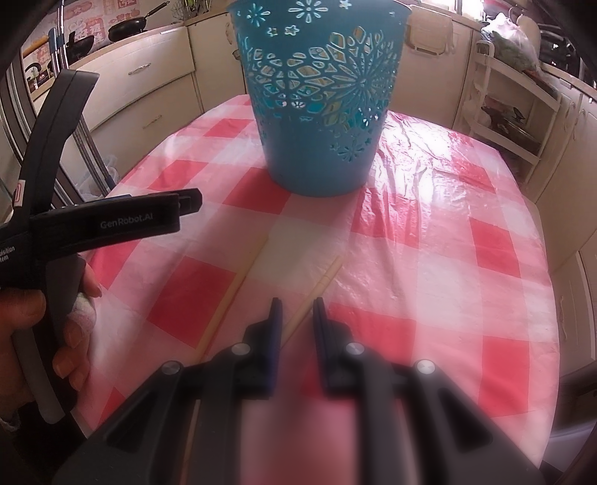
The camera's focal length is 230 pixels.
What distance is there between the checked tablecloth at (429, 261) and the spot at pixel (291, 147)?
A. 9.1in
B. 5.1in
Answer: B
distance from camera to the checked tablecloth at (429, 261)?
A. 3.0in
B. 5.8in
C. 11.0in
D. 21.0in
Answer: B
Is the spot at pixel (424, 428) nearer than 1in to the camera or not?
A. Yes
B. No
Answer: B
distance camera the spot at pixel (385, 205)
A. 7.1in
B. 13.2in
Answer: A
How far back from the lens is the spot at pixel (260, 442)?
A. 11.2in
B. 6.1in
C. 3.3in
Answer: C
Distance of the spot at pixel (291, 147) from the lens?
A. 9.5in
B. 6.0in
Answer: B
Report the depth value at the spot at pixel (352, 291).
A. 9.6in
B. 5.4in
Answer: B
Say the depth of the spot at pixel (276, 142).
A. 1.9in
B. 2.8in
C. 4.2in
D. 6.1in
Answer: D
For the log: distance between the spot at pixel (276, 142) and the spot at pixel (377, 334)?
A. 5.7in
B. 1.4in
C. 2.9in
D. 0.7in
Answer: A
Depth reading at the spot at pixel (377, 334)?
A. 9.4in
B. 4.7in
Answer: B
